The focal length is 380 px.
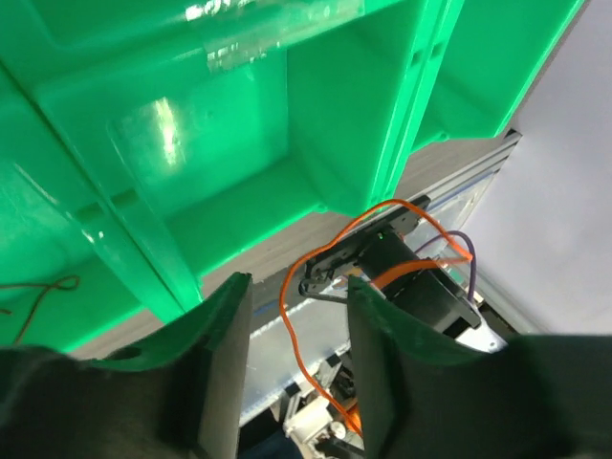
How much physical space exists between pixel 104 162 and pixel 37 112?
18 mm

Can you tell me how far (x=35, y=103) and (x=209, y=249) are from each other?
0.539ft

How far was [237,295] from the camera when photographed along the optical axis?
112 millimetres

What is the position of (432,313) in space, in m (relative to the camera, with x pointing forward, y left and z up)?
(0.395, -0.133, -0.086)

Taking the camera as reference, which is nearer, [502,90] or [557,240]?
[502,90]

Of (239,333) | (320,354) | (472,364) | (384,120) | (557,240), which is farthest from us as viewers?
(320,354)

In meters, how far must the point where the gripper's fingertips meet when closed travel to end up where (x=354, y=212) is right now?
0.09

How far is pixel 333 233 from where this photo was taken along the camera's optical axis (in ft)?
1.35

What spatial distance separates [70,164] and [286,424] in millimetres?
1008

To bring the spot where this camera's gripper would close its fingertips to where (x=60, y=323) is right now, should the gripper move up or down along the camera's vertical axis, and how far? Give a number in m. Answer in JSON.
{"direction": "down", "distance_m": 0.033}

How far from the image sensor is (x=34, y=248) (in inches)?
7.47

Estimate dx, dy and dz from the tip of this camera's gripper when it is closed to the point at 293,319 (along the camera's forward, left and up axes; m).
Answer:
(0.377, 0.016, -0.105)

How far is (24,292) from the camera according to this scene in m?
0.21

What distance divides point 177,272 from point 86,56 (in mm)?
83

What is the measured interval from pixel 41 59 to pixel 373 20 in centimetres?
10.7

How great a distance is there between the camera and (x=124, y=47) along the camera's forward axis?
0.08 m

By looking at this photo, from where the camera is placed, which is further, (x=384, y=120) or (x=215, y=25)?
(x=384, y=120)

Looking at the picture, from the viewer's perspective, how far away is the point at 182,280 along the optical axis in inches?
5.82

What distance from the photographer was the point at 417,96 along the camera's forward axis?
15.3 cm

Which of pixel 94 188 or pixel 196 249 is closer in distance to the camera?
pixel 94 188

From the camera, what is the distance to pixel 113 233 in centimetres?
10.7

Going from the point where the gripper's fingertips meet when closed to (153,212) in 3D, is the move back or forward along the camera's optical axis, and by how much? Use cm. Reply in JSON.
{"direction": "back", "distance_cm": 3.8}

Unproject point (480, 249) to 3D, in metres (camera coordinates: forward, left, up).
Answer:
(0.742, -0.344, -0.035)

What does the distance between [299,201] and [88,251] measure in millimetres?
130

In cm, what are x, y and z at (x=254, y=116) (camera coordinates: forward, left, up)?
(21.6, 3.0, 6.7)

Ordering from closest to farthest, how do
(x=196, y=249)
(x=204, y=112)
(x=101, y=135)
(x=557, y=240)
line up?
(x=101, y=135)
(x=204, y=112)
(x=196, y=249)
(x=557, y=240)

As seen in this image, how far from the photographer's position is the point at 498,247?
2.314ft
